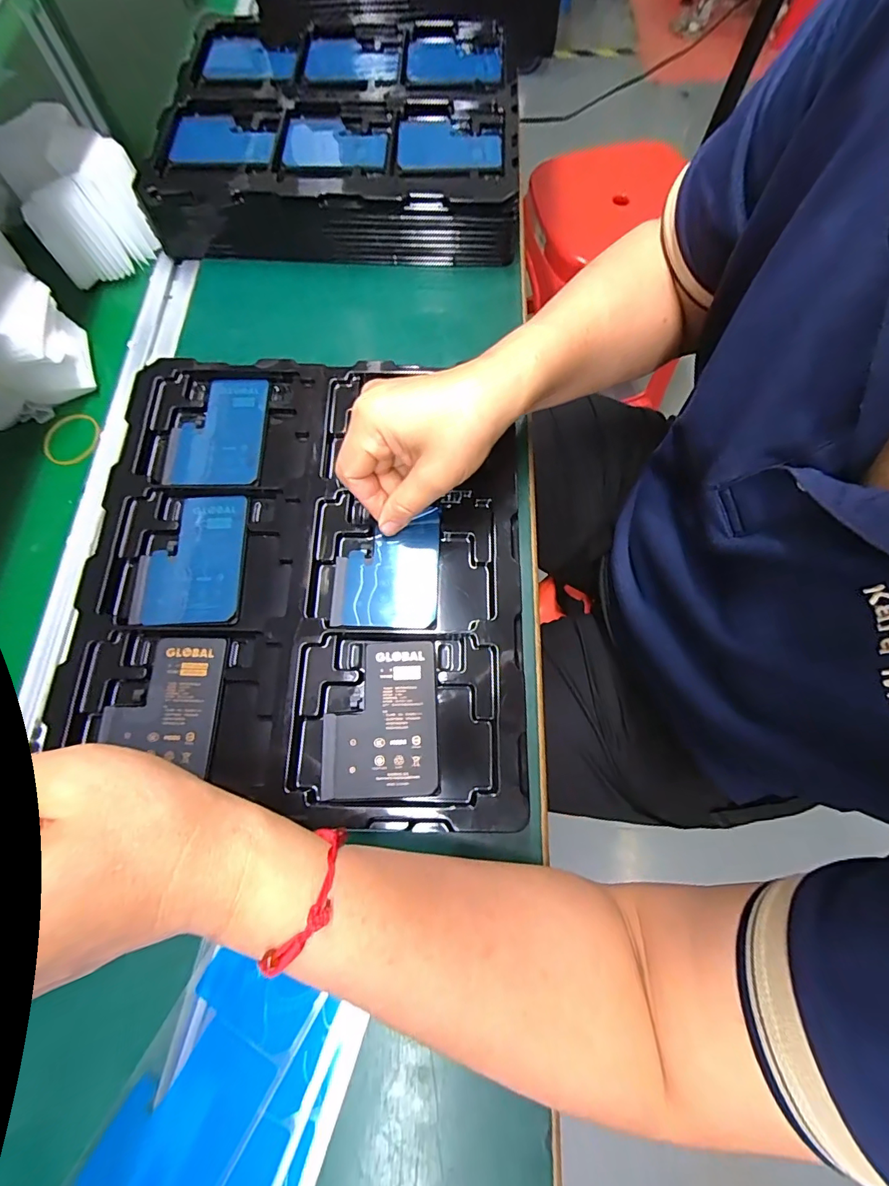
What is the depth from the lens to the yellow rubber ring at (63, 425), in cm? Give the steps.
Edges: (42, 441), (99, 441)
Real size parallel to the image plane ≈ 4.6 cm
Size in pixels = 99 − 42 = 57 px
Focal length ≈ 470 px
Distance from the camera = focal length × real size ÷ size in pixels = 470 × 4.6 ÷ 57 = 37.9 cm
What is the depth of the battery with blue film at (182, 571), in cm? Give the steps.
Edges: (189, 497), (189, 625)
Real size parallel to the image plane ≈ 8.4 cm
Size in pixels = 625 − 497 = 128 px
Distance from the camera = focal length × real size ÷ size in pixels = 470 × 8.4 ÷ 128 = 30.8 cm
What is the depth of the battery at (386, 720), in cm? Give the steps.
Edges: (378, 642), (378, 800)
Real size parallel to the image plane ≈ 9.3 cm
Size in pixels = 800 − 642 = 158 px
Distance from the camera = focal length × real size ÷ size in pixels = 470 × 9.3 ÷ 158 = 27.7 cm
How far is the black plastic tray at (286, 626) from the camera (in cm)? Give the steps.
Edges: (42, 711), (525, 711)
Real size parallel to the image plane ≈ 31.3 cm
Size in pixels = 525 − 42 = 483 px
Distance from the camera = focal length × real size ÷ size in pixels = 470 × 31.3 ÷ 483 = 30.5 cm
